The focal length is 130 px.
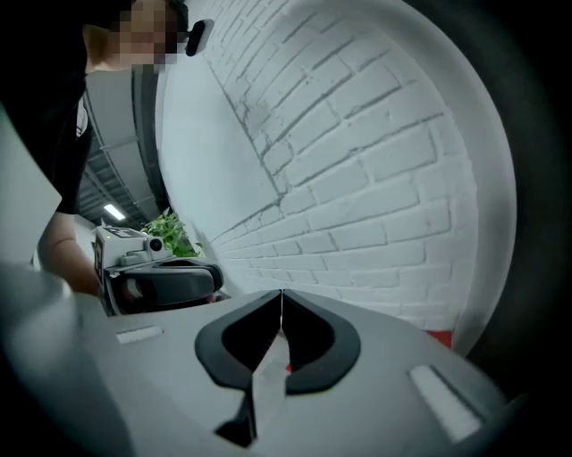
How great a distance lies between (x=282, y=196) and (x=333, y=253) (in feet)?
0.670

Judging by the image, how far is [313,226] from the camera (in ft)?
1.121

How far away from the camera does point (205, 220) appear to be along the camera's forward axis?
0.964m

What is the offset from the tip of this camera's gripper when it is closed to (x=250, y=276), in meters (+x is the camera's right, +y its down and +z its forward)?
(-0.216, 0.266, 0.703)

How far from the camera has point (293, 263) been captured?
0.463 metres

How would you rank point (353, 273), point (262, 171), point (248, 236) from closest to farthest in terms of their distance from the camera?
point (353, 273), point (262, 171), point (248, 236)

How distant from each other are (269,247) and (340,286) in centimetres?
29.0

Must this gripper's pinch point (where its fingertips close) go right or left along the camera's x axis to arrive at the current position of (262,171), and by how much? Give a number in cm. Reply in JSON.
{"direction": "left", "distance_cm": 6.1}

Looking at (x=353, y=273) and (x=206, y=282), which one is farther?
(x=353, y=273)

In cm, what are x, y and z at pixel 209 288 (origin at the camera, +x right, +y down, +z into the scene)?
(-6.2, 5.2, 9.6)

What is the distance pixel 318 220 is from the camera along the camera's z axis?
1.065 ft

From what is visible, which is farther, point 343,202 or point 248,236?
point 248,236

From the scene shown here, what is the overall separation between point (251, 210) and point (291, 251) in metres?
0.206

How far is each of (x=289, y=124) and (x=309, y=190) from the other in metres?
0.158

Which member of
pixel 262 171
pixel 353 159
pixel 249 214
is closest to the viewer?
pixel 353 159

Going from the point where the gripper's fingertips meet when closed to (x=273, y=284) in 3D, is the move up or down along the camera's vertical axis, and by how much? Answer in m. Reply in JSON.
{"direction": "down", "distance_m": 0.244}

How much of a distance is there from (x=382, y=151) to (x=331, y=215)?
0.543 feet

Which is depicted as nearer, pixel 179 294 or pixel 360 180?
pixel 179 294

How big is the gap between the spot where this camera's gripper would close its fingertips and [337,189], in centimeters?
23.0

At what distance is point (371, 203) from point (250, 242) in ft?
1.655

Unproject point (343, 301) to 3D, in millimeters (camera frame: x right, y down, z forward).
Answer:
(186, 245, 385)

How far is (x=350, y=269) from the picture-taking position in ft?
1.052

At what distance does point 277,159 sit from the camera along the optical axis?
321mm

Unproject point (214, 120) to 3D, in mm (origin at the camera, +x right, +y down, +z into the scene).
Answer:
(-272, -406, 404)

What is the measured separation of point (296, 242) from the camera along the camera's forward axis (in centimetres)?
40.8

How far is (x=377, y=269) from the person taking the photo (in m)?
0.271

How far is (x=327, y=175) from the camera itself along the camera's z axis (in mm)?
262
